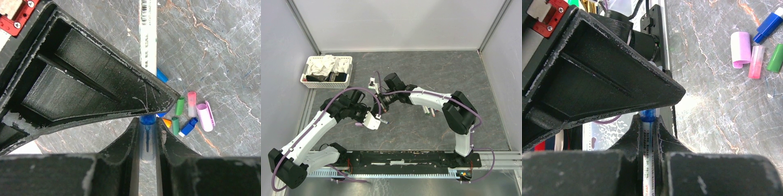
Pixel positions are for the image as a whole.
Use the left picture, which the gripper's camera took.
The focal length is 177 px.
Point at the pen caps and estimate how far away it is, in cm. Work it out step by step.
Location: (192, 107)
Endpoints: (191, 91), (191, 117)
Size in pixels = 117 - 91 = 26 px
Real size ~ 4.1 cm
Distance = focal length * real size / size in pixels = 177 * 4.1 / 26 = 27.9 cm
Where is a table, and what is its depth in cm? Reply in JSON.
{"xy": [260, 61], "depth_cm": 21.8}
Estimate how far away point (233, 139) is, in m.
0.276
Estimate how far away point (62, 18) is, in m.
0.079
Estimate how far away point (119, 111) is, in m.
0.111
